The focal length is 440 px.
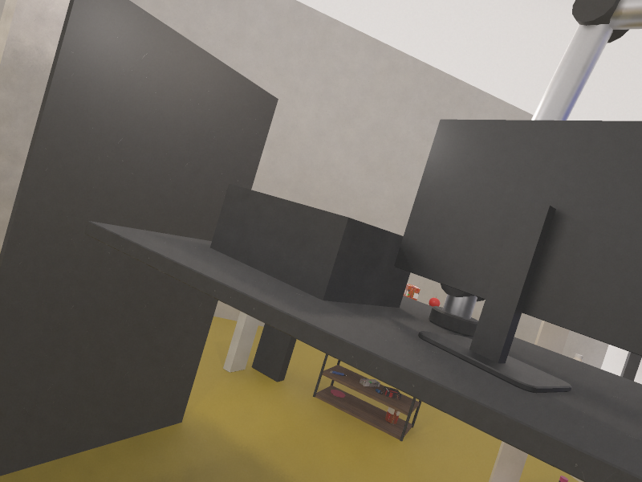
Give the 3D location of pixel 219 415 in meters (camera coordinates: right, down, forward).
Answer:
(-0.452, 0.778, 1.973)

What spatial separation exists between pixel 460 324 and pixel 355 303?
0.776 ft

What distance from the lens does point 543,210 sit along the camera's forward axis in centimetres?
72.0

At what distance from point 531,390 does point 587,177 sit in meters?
0.345

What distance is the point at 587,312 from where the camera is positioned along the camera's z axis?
0.667 metres

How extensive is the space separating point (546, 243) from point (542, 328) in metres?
1.499

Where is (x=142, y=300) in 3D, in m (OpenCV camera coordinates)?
(-0.603, 0.202, 1.495)

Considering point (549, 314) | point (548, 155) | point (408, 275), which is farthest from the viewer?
point (408, 275)

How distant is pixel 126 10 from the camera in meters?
1.191

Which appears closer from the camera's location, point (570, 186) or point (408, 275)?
point (570, 186)

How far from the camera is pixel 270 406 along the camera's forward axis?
7.297ft

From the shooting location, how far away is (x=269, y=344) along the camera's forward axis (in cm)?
261.0

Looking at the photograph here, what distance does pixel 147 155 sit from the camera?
136.0 centimetres

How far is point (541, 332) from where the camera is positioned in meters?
2.030

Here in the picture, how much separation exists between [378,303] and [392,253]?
119 mm

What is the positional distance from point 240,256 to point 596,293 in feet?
2.349

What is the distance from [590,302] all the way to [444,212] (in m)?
0.316

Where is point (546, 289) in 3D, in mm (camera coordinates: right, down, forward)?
(366, 79, 717)

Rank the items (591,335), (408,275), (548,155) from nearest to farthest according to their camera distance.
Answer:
(591,335) < (548,155) < (408,275)

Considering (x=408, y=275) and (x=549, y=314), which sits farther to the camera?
(x=408, y=275)

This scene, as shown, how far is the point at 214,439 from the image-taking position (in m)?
1.772

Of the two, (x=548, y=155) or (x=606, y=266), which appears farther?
(x=548, y=155)

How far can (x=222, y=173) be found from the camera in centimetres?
163.3
